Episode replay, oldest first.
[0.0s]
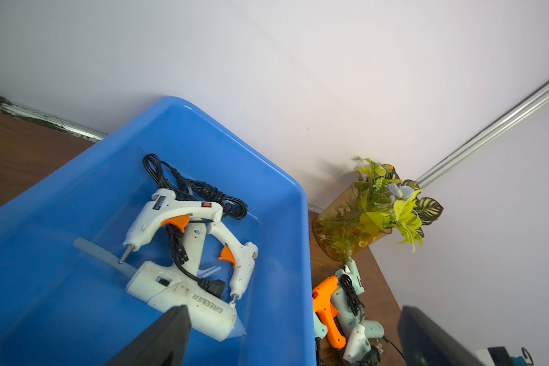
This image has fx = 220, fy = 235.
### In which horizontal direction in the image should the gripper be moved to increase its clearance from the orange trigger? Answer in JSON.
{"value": "right"}

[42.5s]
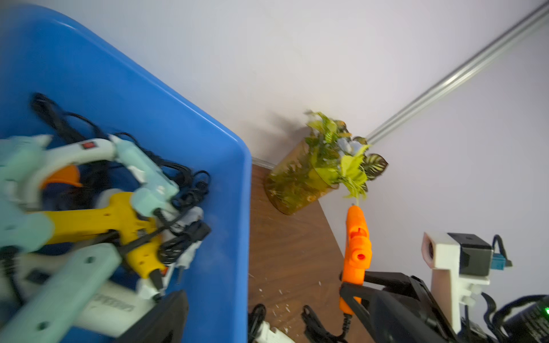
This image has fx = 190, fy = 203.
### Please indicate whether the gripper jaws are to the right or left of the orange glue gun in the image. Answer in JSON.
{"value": "left"}

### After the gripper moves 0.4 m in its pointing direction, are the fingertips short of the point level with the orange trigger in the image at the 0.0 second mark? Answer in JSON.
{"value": false}

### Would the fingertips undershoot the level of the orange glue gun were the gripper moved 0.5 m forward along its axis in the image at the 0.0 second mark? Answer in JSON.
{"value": false}

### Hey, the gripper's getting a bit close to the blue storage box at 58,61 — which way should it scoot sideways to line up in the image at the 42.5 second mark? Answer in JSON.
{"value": "left"}

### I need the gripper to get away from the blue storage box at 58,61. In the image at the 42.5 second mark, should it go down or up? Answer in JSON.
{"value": "down"}

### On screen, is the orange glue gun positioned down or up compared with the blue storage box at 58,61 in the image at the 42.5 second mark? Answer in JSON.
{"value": "down"}

